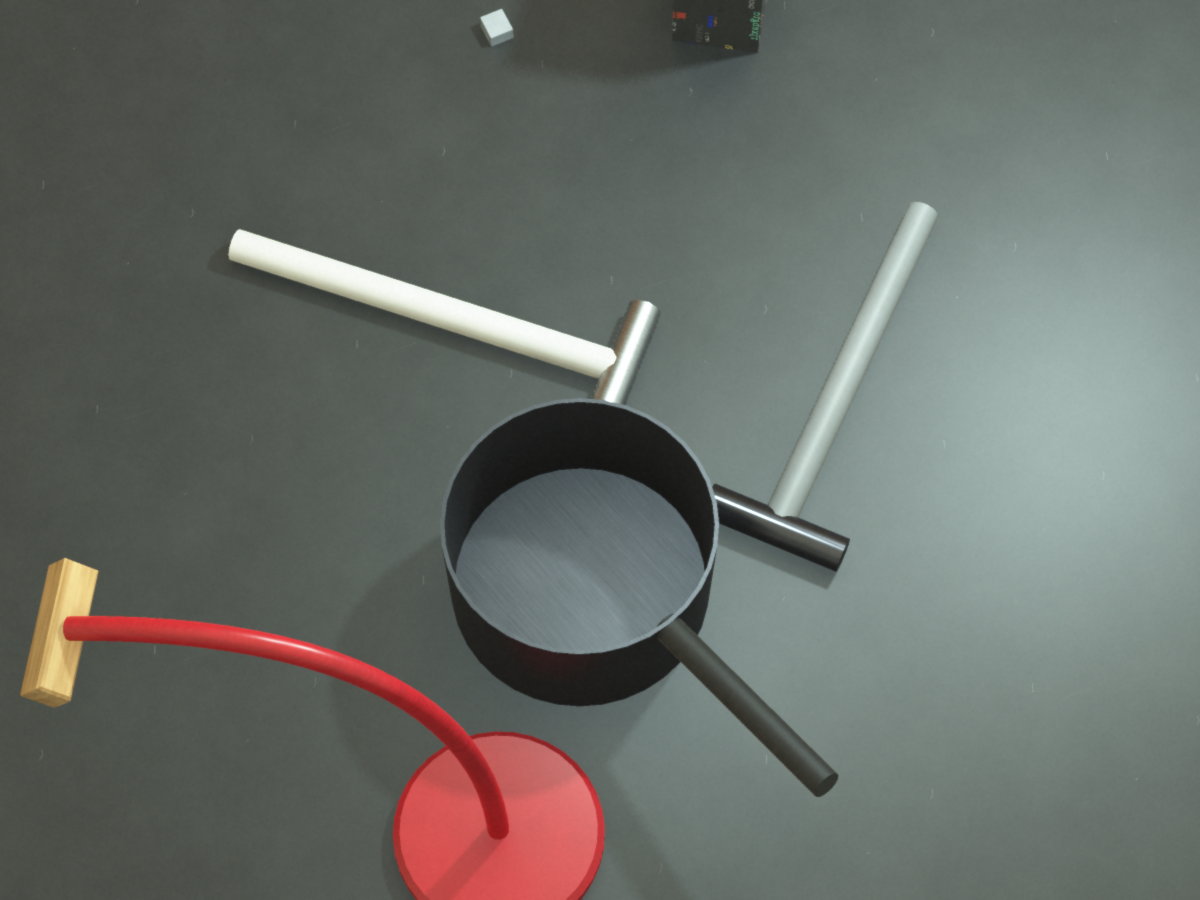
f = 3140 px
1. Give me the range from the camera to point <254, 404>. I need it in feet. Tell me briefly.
That's 7.9 ft.
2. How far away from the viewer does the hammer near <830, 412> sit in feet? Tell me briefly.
It's roughly 7.8 ft from the lens.
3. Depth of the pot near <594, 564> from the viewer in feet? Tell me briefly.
Estimated at 7.7 ft.
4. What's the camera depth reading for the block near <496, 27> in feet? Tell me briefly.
It's roughly 8.3 ft from the lens.
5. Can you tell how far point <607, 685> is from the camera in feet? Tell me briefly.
Somewhere near 7.5 ft.
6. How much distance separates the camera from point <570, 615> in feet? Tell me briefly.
7.7 ft, roughly.
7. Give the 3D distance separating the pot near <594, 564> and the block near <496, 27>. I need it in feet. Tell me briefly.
The distance is about 1.6 ft.
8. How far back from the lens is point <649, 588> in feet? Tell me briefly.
I'd estimate 7.7 ft.
